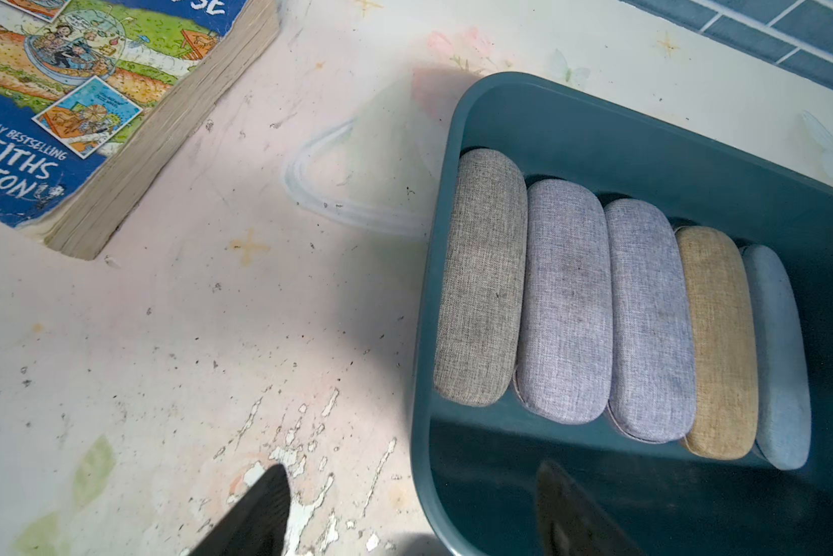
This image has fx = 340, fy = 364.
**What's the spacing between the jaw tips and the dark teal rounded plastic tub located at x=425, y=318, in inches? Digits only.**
2.7

